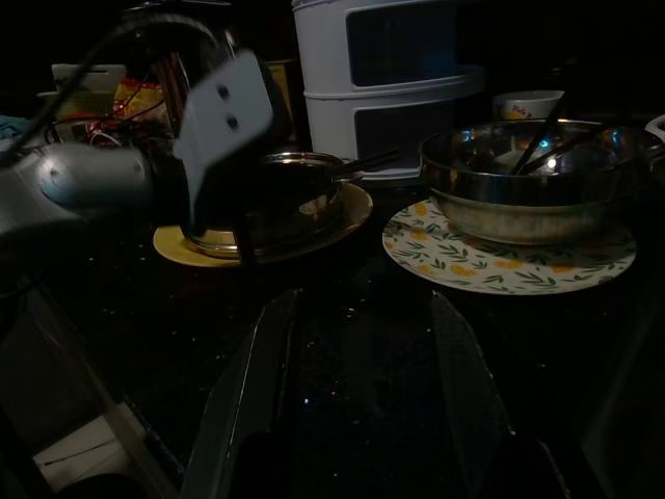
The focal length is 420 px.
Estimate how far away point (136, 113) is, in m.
0.98
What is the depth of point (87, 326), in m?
0.31
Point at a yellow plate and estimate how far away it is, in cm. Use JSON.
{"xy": [182, 248], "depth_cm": 37.9}
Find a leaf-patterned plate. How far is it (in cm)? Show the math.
Pixel: (509, 255)
Opposite edges: (382, 233), (625, 271)
Size in the image = sqrt((625 - 382)^2 + (271 - 233)^2) = 246 px
Physical size ≈ 17.8 cm
Depth = focal length * physical size / size in the image = 420 * 17.8 / 246 = 30.4 cm
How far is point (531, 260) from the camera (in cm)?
30.2
